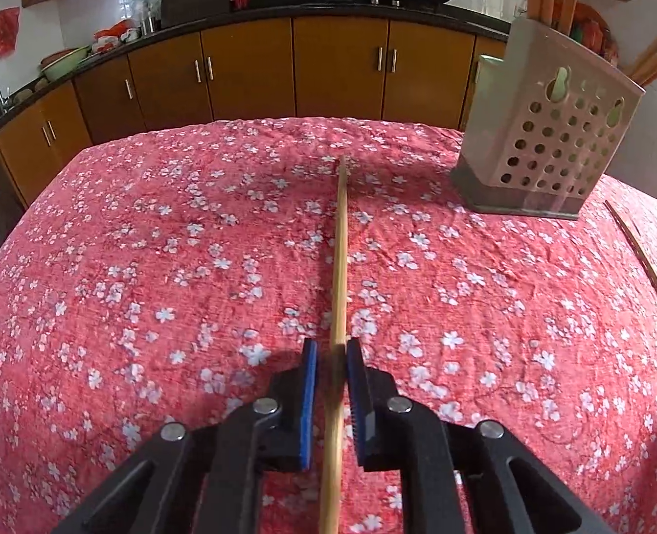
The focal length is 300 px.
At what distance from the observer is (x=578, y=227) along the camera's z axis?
0.649ft

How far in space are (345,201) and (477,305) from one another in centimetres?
10.5

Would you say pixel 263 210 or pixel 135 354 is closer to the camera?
pixel 135 354

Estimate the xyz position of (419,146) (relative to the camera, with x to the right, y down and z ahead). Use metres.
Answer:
(0.086, -0.115, 0.260)

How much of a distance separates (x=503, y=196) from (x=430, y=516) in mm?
211

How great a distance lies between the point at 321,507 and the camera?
85mm

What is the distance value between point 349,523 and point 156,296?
0.484 ft

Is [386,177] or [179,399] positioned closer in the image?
[179,399]

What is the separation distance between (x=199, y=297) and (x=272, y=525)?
11.6 centimetres

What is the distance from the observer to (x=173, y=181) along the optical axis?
224 millimetres

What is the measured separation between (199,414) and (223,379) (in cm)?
2.0

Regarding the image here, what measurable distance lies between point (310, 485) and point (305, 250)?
12.2 centimetres

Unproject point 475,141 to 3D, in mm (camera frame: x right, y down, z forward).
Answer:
(106, -92, 185)

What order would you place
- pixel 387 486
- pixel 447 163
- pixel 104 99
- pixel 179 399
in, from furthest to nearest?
pixel 104 99
pixel 447 163
pixel 179 399
pixel 387 486

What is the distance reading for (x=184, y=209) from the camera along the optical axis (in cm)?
19.8

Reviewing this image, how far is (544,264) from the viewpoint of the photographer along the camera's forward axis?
16.7cm

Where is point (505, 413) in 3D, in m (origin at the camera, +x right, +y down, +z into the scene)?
(0.081, 0.066, 0.108)

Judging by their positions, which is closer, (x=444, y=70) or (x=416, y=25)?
(x=416, y=25)

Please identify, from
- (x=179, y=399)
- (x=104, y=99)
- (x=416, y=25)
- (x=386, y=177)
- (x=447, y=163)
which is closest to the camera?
(x=179, y=399)

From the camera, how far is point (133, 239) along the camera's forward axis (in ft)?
0.589

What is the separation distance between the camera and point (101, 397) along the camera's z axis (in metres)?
0.108

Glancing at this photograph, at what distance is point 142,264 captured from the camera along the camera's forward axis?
0.538 ft

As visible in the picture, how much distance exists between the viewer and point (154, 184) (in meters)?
0.221
